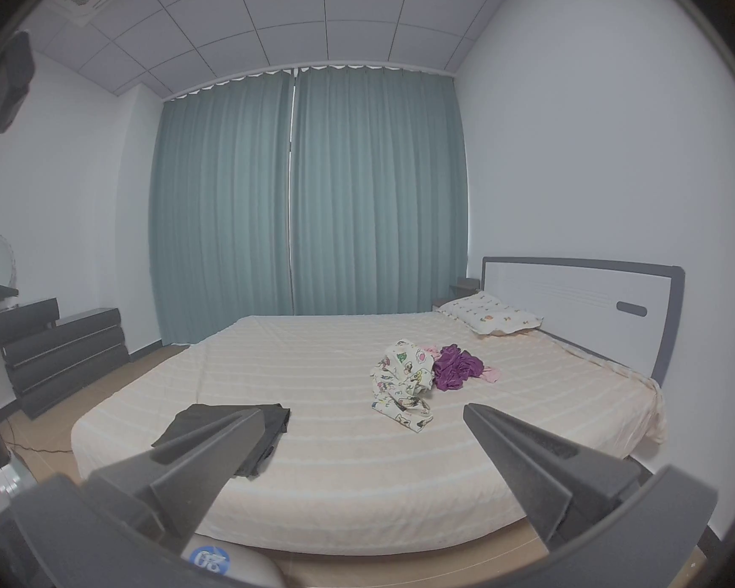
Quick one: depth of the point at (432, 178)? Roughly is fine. 74 in
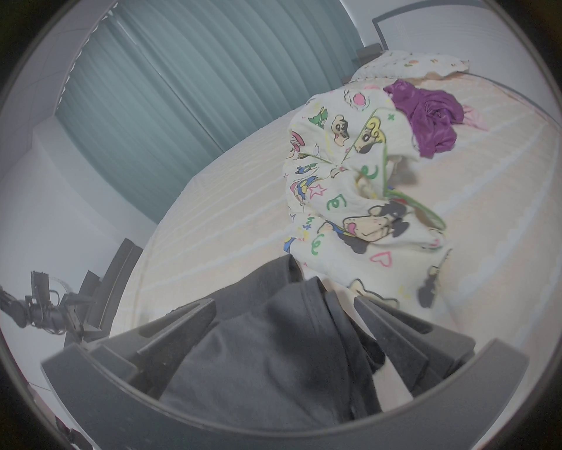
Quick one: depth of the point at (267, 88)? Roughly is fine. 41 in
